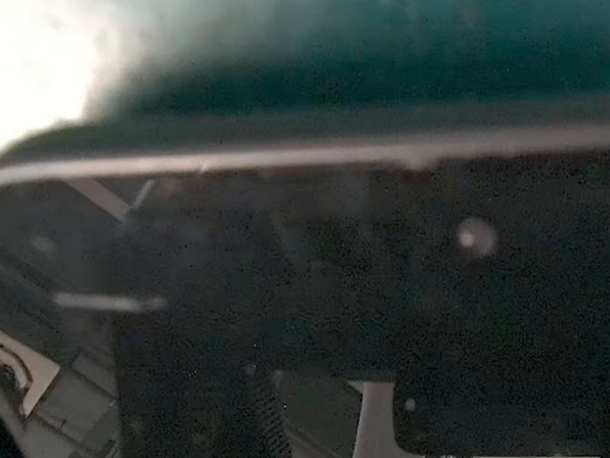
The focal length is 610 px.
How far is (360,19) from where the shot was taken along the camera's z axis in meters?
0.06

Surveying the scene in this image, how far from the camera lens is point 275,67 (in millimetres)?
61

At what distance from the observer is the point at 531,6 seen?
0.06m

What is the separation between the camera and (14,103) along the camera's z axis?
0.216 feet

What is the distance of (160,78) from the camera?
0.06 meters

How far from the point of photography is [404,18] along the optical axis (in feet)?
0.19

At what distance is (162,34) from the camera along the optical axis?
61 mm
